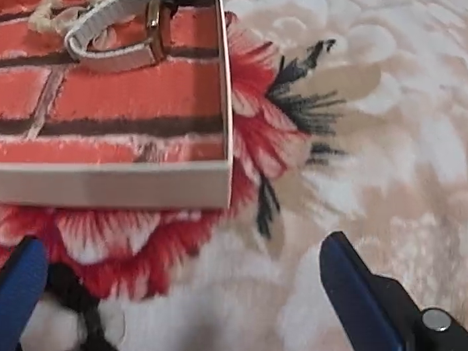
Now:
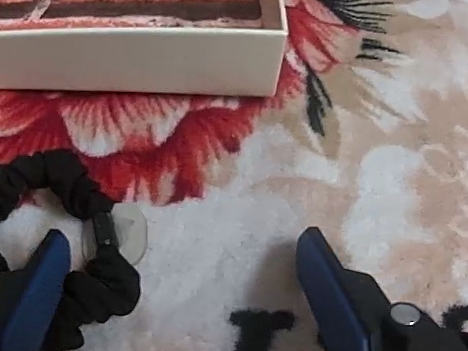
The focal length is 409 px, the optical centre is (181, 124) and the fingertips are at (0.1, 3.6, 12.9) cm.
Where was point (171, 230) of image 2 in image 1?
[145, 320]
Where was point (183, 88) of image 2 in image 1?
[155, 204]
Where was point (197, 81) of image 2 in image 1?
[166, 201]
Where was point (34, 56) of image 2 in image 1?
[33, 183]
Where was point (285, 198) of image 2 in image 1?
[234, 294]
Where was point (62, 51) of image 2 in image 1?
[56, 184]
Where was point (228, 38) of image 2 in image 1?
[188, 173]
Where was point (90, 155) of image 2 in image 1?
[81, 263]
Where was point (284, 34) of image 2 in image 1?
[232, 163]
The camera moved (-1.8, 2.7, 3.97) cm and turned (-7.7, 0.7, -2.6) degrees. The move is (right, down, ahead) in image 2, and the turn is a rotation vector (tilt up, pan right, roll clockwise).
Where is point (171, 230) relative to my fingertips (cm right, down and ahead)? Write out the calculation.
Match in image 1: (145, 320)
Lens distortion: too large to triangulate
Depth: about 13.2 cm
Right of the camera = (x - centre x) * depth / focal length = (171 - 181) * 13.2 / 409 = -0.3 cm
Down from the camera = (y - centre y) * depth / focal length = (230 - 124) * 13.2 / 409 = 3.4 cm
Offset = (right, down, depth) - fingertips = (-0.3, 3.4, 13.2) - (0.1, 3.6, 12.9) = (-0.4, -0.2, 0.3) cm
Between the fingers? yes
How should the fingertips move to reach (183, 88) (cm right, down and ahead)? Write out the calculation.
Match in image 1: (155, 204)
Lens distortion: small
With the camera's turn undone = (155, 204) rotated by (7.7, -0.7, 2.6) degrees = (148, 147)
Disparity in y = 147 - 88 = 59 px
Pixels from centre = 147 - 124 = 23 px
Depth = (focal length * move down - pixels from centre * move ahead) / disparity = (409 * 2.7 - 23 * 3.97) / 59 = (1104.3 - 91.31) / 59 = 1012.99 / 59 = 17.2 cm
Right of the camera = (x - centre x) * depth / focal length = (183 - 181) * 17.2 / 409 = 0.1 cm
Down from the camera = (y - centre y) * depth / focal length = (88 - 124) * 17.2 / 409 = -1.5 cm
Offset = (right, down, depth) - fingertips = (0.1, -1.5, 17.2) - (0.1, 3.6, 12.9) = (0.0, -5.1, 4.3) cm
Between the fingers? no
